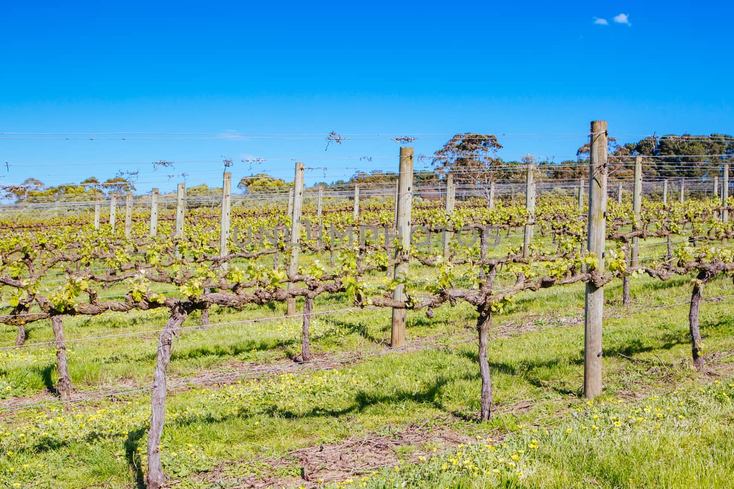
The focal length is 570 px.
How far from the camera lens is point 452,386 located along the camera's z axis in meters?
7.50

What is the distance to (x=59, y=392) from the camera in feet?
26.3

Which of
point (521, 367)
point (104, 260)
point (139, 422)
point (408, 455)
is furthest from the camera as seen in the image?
point (104, 260)

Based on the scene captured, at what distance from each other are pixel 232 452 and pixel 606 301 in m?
9.65

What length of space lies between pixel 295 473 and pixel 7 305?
40.6 ft

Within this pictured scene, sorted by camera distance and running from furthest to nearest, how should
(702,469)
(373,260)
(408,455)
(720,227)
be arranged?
(720,227)
(373,260)
(408,455)
(702,469)

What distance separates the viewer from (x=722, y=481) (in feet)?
13.9

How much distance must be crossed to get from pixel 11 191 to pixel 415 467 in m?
14.7

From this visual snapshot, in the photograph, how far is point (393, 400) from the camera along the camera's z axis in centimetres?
719

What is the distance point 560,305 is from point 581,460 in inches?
320

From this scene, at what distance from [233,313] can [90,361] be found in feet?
13.5

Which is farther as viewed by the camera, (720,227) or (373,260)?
(720,227)

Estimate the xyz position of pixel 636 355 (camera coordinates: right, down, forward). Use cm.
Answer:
(407, 167, 858)

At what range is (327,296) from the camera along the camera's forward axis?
1427 centimetres

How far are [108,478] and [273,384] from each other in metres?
2.88

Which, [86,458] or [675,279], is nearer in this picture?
[86,458]

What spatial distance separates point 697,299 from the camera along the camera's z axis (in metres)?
8.25

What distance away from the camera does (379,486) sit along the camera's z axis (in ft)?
14.8

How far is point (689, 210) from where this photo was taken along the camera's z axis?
18.6 metres

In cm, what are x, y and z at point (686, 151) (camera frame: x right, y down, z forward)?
(2923, -853, 5167)

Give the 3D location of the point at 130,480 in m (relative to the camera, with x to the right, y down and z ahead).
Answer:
(-2.21, 2.21, 5.33)

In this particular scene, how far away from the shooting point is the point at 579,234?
43.2 feet

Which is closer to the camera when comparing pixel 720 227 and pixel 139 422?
pixel 139 422
